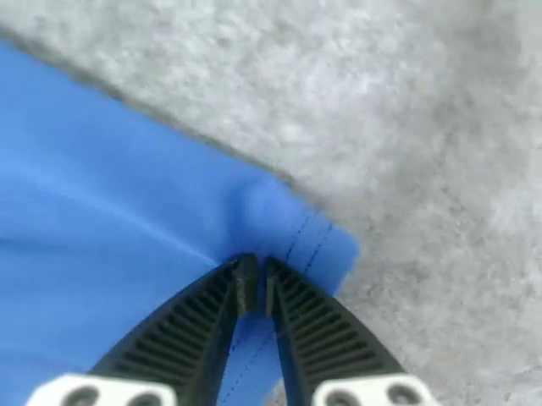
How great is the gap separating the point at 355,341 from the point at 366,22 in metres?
0.089

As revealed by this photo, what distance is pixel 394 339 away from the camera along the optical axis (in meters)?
0.138

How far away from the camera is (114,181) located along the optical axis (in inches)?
4.22

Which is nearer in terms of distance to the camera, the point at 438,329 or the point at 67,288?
the point at 67,288

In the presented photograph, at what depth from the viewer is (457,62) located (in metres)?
0.120

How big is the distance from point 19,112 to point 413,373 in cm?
15.3

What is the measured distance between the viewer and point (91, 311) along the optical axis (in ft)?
0.375

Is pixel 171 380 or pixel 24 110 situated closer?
pixel 171 380

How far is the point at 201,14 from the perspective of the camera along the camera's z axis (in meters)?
0.106

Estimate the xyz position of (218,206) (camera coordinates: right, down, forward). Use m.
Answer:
(-0.018, 0.001, 0.114)

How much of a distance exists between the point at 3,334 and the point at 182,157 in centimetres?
7.5

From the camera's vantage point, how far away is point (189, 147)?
10.9cm

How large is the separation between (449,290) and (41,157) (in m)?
0.136

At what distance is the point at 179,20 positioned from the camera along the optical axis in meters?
0.105

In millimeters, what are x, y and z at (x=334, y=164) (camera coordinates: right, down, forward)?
(17, -12, 121)

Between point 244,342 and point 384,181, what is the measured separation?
0.070 m

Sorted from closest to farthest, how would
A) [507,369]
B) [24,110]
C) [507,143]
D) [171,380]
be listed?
1. [171,380]
2. [24,110]
3. [507,143]
4. [507,369]

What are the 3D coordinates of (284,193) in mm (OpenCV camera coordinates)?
(1, -3, 117)

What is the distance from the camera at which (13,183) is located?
4.06 inches

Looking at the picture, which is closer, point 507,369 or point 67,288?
point 67,288

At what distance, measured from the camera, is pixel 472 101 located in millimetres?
124

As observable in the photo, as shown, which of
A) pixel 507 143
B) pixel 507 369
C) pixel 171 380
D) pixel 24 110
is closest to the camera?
pixel 171 380

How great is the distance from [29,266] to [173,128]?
5.7cm
